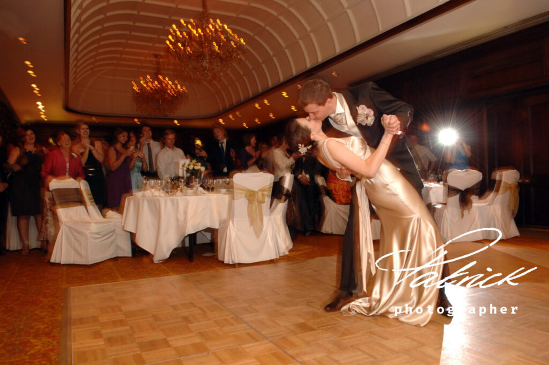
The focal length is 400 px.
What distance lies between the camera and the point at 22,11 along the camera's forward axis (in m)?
6.05

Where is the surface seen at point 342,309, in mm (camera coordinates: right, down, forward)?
(458, 849, 2707)

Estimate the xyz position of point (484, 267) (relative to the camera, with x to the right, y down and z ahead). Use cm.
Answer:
(209, 85, 404)

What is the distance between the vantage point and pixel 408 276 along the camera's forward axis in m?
2.47

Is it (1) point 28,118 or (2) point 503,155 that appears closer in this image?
(2) point 503,155

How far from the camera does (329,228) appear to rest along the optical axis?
670 cm

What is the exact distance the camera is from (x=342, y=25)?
7.93 meters

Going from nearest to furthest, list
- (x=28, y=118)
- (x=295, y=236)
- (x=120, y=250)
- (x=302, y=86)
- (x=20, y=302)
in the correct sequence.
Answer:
1. (x=302, y=86)
2. (x=20, y=302)
3. (x=120, y=250)
4. (x=295, y=236)
5. (x=28, y=118)

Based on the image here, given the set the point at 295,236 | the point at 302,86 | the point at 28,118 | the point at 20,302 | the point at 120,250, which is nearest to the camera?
the point at 302,86

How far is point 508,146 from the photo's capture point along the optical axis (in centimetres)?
757

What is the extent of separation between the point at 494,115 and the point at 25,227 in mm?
8166

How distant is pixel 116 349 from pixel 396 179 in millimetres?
1887

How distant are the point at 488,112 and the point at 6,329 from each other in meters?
8.14

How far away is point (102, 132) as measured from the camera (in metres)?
16.2

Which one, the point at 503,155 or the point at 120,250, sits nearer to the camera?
the point at 120,250

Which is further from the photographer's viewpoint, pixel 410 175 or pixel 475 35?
pixel 475 35

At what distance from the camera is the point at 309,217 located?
22.2 feet

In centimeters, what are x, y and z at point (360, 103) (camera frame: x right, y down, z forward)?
(52, -48, 248)

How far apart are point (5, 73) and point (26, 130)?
4.77 metres

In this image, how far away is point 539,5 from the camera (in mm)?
5965

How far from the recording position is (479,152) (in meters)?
7.96

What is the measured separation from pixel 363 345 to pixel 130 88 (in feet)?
49.4

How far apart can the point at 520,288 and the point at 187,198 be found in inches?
132
